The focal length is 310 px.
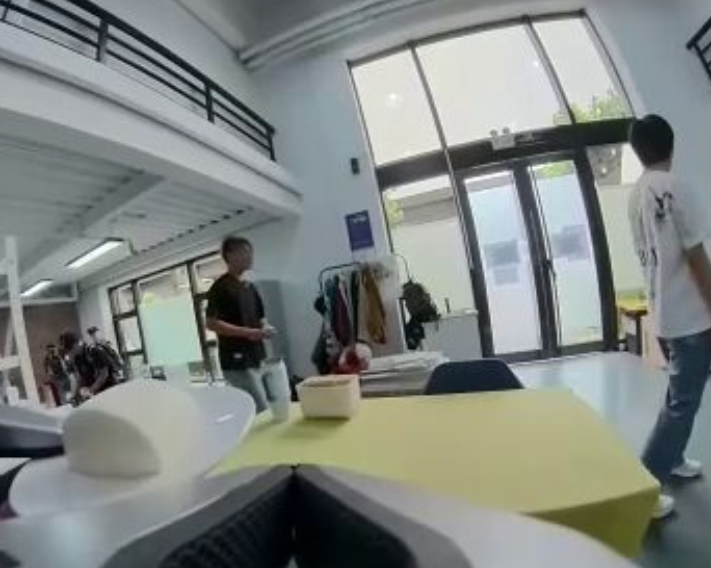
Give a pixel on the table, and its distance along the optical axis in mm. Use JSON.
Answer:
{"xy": [470, 437], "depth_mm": 782}

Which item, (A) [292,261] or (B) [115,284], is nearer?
(A) [292,261]

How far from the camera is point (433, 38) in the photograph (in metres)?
3.879

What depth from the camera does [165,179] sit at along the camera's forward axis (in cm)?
229.5

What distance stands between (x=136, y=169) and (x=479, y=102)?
13.230 ft

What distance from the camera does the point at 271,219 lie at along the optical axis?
419.3 cm

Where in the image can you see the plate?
[107, 475]

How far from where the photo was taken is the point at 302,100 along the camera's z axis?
4093 millimetres

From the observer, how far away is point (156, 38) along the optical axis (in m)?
2.379

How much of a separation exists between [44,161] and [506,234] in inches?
185.65

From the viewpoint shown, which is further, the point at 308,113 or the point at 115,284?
the point at 115,284

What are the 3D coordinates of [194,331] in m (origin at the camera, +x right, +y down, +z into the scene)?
(-2.731, 0.790, 4.831)

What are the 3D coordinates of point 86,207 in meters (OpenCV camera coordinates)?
(-2.803, -0.904, 2.579)

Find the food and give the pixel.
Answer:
(136, 423)

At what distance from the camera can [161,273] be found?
5.001 m

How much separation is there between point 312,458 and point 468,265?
136.42 inches

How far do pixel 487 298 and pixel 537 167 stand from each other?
5.660 feet

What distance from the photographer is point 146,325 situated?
16.736ft

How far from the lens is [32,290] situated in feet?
11.608

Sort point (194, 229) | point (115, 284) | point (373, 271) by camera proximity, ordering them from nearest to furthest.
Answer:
point (373, 271) < point (194, 229) < point (115, 284)
